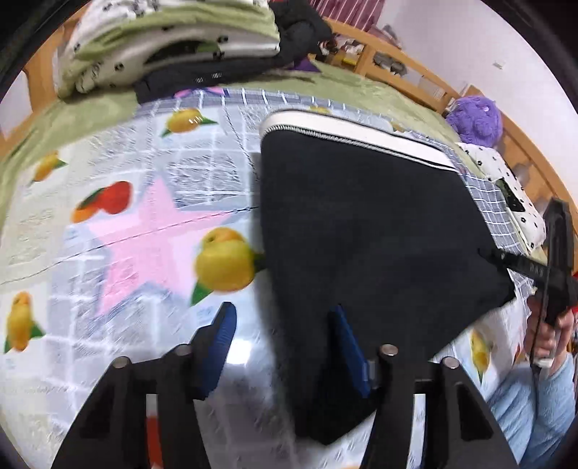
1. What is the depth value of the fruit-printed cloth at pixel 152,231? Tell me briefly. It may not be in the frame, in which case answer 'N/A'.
17.8 cm or so.
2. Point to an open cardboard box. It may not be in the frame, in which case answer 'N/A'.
N/A
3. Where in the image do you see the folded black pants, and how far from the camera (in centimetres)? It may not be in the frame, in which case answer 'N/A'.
365,231, 17.3 cm
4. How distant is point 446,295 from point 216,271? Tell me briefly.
20.4 cm or so.
